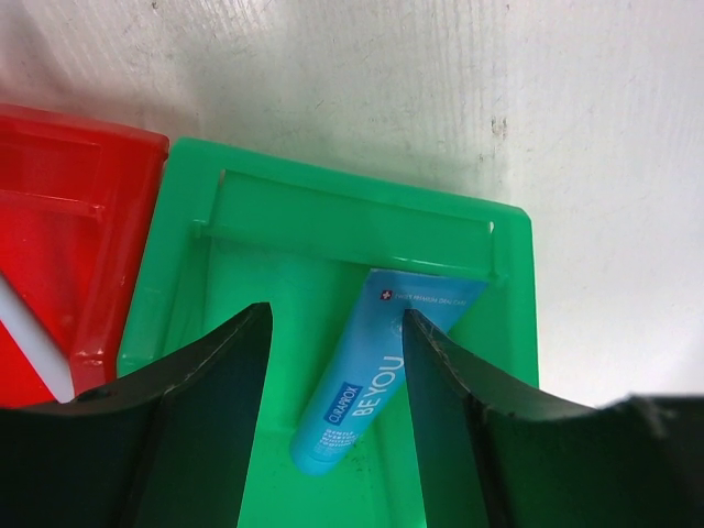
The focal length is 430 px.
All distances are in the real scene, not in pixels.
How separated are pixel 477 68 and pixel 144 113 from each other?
0.11m

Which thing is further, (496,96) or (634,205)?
(634,205)

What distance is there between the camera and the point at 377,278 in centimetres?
13.1

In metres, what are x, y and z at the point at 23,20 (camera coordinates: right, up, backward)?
(-0.095, 0.072, -0.125)

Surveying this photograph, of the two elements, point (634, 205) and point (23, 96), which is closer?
point (23, 96)

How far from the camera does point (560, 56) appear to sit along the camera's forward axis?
145mm

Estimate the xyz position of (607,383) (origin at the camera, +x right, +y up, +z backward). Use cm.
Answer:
(15.2, -6.8, -25.3)

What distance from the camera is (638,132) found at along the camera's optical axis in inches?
6.43

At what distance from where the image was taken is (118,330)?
0.10 metres

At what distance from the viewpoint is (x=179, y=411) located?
74mm

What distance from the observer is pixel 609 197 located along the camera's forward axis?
0.18 m

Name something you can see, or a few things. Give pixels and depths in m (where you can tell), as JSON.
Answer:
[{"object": "blue toothpaste", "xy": [381, 352], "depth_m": 0.150}, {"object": "red bin", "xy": [66, 221]}, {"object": "green bin", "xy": [352, 209], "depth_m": 0.126}]

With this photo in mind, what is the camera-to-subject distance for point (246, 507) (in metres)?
0.20

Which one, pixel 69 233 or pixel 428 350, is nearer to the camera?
pixel 428 350

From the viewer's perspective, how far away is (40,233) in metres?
0.16

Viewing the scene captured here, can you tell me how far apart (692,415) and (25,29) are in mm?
174

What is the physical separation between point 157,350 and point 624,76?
17.4 centimetres

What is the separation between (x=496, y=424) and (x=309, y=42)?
12.5cm
